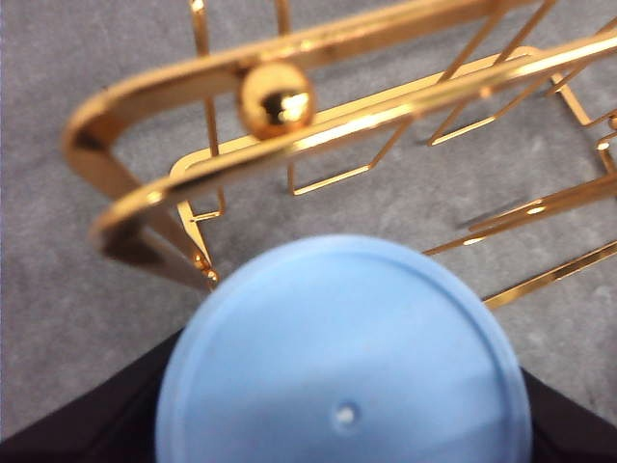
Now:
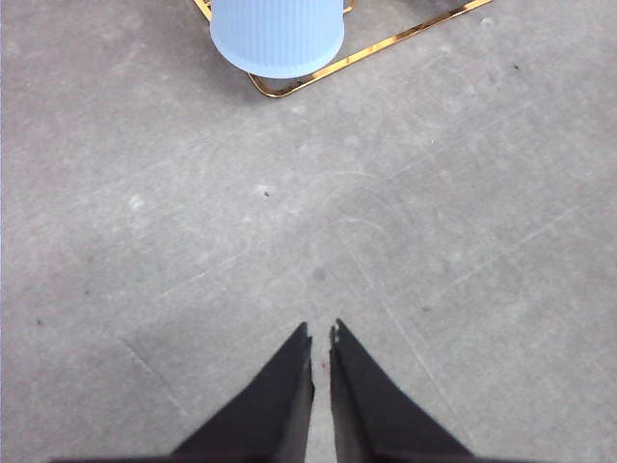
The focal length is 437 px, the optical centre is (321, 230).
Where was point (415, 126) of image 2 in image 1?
out of view
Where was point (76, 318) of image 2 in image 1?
out of view
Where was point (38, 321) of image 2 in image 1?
out of view
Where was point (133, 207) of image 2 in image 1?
out of view
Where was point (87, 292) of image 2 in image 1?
out of view
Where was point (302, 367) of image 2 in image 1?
on the gripper
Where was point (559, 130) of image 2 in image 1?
out of view
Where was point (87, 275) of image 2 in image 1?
out of view
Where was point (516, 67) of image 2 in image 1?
out of view
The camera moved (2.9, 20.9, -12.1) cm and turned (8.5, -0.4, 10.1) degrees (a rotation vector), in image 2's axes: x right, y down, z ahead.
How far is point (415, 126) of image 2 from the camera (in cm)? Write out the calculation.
In image 1: out of view, so can't triangulate
Depth ≈ 31.4 cm
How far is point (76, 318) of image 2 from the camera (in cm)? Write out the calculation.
In image 1: out of view, so can't triangulate
Depth ≈ 24.8 cm
